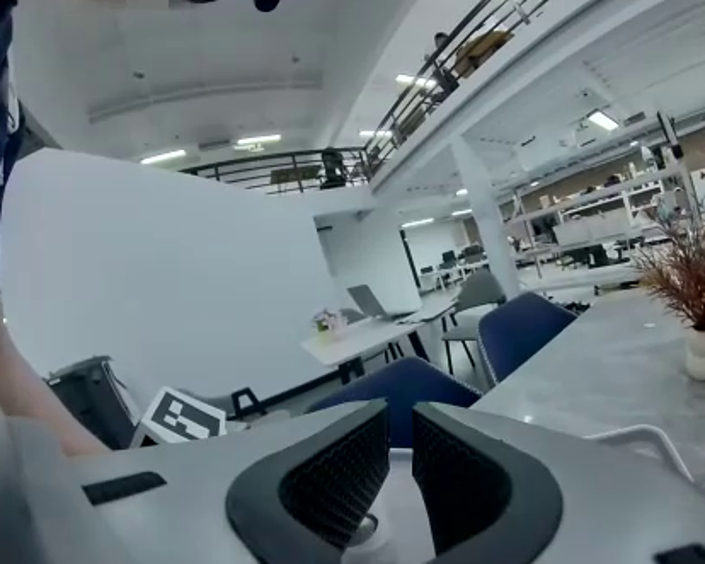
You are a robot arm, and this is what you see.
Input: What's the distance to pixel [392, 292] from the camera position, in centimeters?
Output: 617.3 centimeters
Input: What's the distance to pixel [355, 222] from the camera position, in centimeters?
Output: 609.3 centimeters
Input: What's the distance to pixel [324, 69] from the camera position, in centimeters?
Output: 516.3 centimeters
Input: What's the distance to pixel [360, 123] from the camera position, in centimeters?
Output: 688.9 centimeters
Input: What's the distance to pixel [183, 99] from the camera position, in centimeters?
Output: 466.5 centimeters
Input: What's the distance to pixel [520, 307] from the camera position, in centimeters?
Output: 65.8 centimeters
